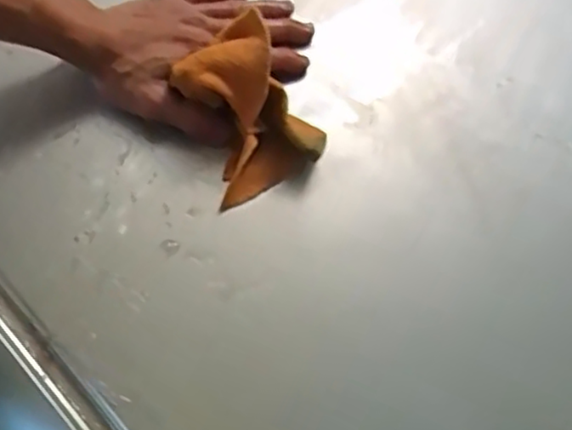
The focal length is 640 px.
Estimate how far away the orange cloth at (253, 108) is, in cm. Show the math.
Edges: (215, 36), (291, 178)
Real span ≈ 11.3 cm
Apparent span = √((291 − 215)² + (178 − 36)²) = 161 px
Depth = focal length × real span ÷ apparent span = 640 × 11.3 ÷ 161 = 44.9 cm
